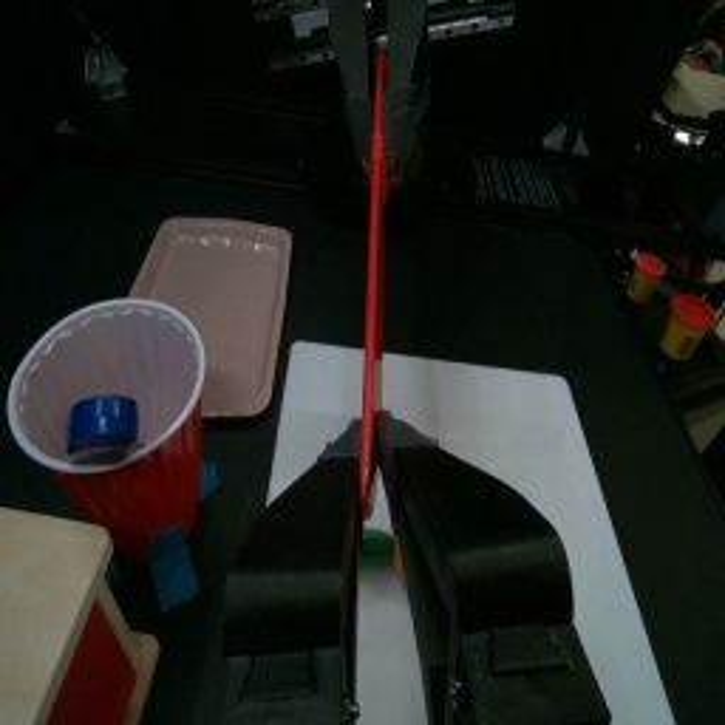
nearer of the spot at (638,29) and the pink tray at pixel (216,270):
the pink tray at pixel (216,270)
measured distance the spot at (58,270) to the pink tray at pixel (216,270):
17.9 cm
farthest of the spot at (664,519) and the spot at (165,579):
the spot at (664,519)
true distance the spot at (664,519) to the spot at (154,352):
45.3 cm
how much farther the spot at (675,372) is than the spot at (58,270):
29.2 cm
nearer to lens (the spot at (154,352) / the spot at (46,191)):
the spot at (154,352)
